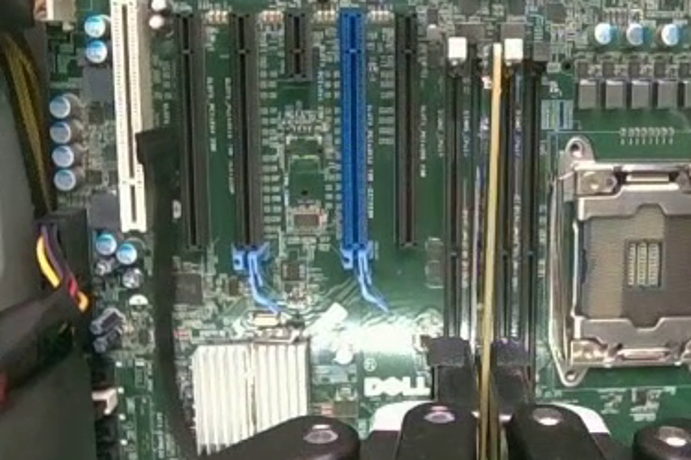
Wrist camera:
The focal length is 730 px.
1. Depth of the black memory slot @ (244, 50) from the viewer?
It's 27.1 cm away.
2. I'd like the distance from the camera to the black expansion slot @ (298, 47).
Its depth is about 27.3 cm.
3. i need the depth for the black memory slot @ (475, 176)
Looks like 28.9 cm.
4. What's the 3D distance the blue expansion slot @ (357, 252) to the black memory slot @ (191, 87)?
~8.8 cm
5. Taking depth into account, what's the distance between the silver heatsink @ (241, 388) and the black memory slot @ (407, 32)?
Roughly 15.5 cm.
